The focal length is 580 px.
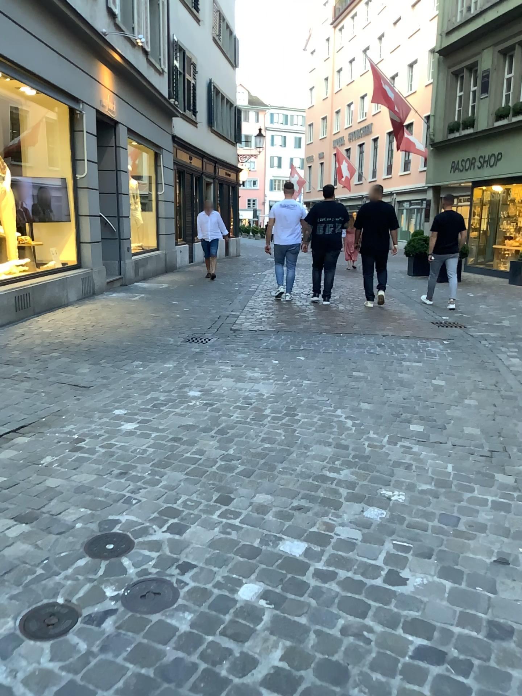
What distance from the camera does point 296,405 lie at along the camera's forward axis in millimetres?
3854

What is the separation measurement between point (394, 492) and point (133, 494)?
46.7 inches

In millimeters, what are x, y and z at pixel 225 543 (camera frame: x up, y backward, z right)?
(-772, -2195, -130)

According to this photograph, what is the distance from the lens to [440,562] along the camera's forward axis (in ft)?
6.97

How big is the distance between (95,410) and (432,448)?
2083 millimetres

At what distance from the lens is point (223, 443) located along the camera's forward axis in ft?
10.5

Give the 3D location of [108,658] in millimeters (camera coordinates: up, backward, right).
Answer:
(-889, -1619, -423)

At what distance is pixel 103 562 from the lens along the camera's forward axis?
6.77ft

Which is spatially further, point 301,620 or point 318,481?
point 318,481

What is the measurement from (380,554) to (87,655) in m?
1.08

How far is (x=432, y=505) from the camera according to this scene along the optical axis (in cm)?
255

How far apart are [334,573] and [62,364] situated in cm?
347

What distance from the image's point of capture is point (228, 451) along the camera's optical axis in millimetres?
3088

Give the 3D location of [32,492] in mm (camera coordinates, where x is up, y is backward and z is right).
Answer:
(-680, -2592, -1019)

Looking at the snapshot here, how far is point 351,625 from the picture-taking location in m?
1.78

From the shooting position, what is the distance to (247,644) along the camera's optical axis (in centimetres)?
168

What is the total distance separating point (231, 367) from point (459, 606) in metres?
3.05

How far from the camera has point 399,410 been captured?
383 cm

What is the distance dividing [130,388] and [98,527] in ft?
6.38
